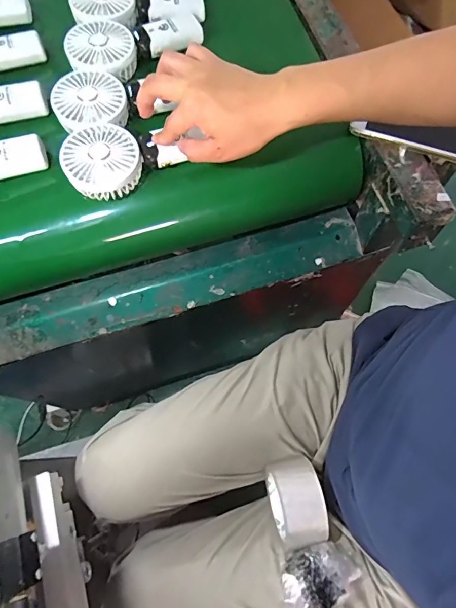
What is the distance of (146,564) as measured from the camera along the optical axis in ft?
1.581

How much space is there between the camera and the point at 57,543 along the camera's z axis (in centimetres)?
37.3

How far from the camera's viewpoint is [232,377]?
0.521 meters

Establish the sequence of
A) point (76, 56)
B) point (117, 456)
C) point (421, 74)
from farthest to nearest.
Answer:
point (76, 56) > point (117, 456) > point (421, 74)

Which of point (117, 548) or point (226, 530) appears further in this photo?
point (117, 548)

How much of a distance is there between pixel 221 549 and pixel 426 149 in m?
0.549

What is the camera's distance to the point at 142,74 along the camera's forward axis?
1.767 feet

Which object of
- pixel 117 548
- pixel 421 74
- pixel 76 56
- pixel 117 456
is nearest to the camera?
pixel 421 74

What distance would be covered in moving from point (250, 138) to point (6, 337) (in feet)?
1.463

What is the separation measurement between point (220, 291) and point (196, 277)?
0.042m

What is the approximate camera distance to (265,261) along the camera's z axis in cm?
60.6

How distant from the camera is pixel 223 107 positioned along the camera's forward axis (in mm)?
385

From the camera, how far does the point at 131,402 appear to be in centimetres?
113.5

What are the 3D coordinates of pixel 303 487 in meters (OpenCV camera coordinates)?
(0.087, 0.210, 0.456)

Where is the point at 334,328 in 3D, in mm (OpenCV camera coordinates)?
(149, 35, 547)

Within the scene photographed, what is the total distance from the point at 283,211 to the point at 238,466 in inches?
14.08

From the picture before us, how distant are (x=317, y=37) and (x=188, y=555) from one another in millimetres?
708

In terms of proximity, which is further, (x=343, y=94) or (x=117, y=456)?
(x=117, y=456)

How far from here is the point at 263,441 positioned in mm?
483

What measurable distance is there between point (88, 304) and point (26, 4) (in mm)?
445

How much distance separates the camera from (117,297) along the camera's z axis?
23.26 inches

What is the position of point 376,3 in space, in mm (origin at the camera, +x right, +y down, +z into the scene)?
(483, -978, 1236)

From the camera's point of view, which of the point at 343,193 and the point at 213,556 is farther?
the point at 343,193
